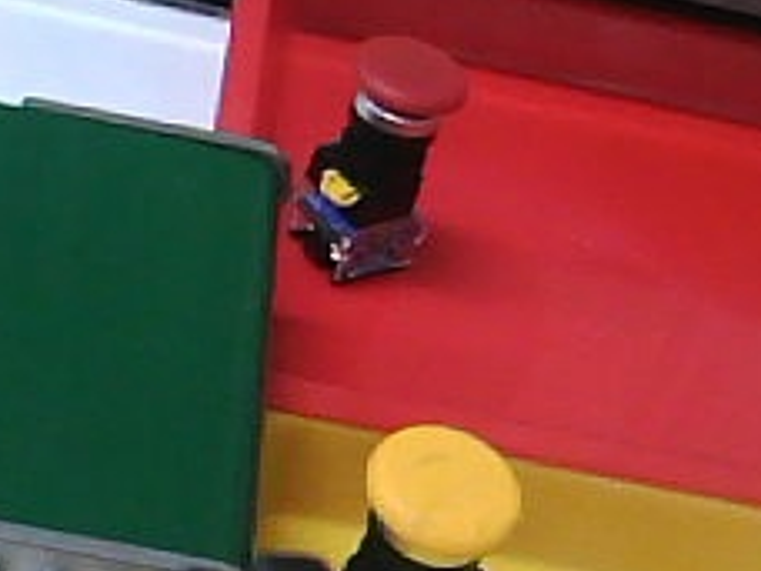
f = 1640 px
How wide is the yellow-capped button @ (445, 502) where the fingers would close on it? 36 millimetres.
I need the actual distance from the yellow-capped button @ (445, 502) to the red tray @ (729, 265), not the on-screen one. 249 millimetres.
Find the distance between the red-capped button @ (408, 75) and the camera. 505 millimetres.
